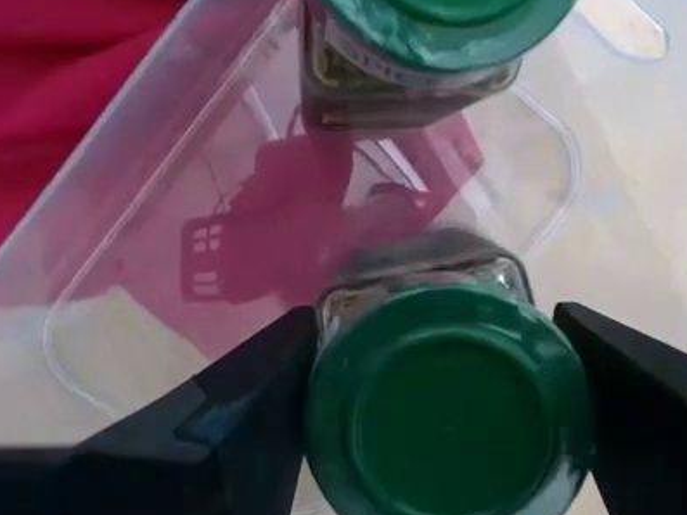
distance from camera to point x=417, y=19? In cm, please. 8.0
What's the range from the camera to point x=177, y=375? In cm, please. 19.8
whether the cap at x=341, y=422 is farther from the viewer than point x=629, y=260
Return a boolean. False
depth of point x=575, y=163
In cm, please. 19.8
Camera distance of point x=362, y=75? In cm, please. 10.5
Taking 10 cm as the threshold, is point x=211, y=59 beyond it from the camera? Return a boolean. True
Determine the distance from the cap at x=341, y=422 to point x=362, y=75. In cm, please. 6.3
